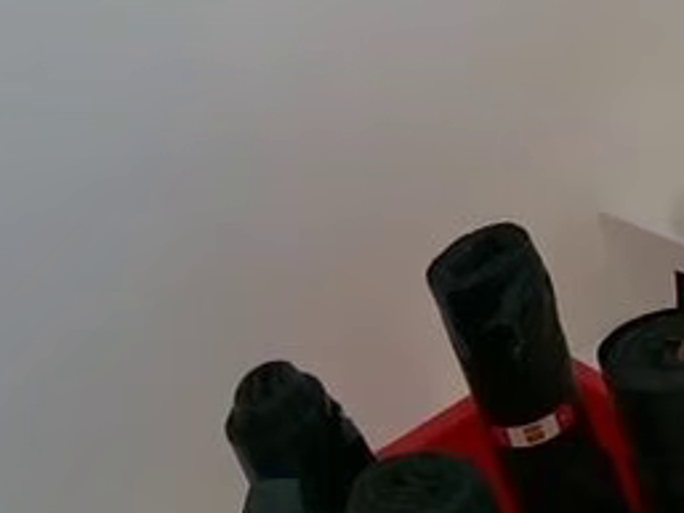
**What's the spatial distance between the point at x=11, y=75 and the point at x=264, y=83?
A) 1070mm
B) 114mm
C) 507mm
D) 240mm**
B)

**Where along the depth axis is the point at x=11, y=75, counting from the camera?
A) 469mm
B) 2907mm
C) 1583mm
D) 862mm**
A)

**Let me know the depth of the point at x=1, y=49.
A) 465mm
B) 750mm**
A)

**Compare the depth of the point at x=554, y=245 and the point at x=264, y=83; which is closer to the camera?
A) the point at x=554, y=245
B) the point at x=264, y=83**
B)

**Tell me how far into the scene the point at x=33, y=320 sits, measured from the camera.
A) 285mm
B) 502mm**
B)

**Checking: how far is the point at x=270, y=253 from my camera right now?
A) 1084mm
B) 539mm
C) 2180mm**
B)

